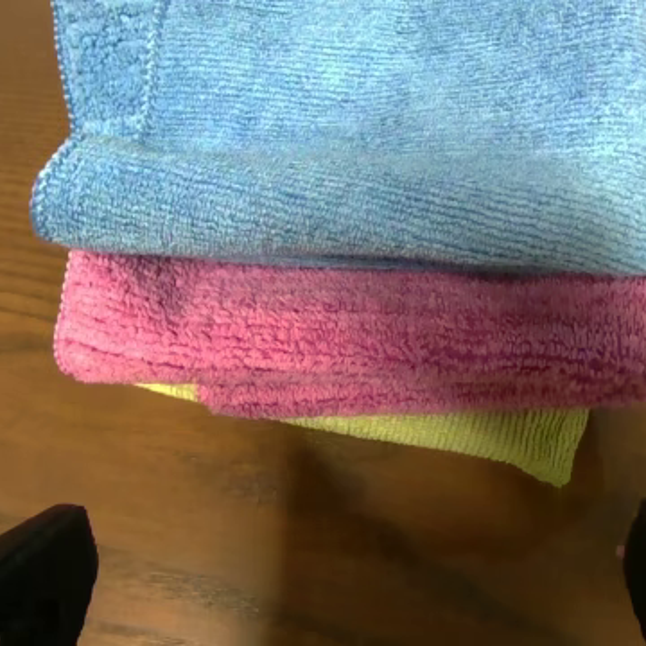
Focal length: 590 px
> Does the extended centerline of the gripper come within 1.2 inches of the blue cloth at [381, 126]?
No
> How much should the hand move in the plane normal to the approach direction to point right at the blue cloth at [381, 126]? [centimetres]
0.8 right and 5.3 up
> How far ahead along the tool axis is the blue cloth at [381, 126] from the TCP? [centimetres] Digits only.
8.0
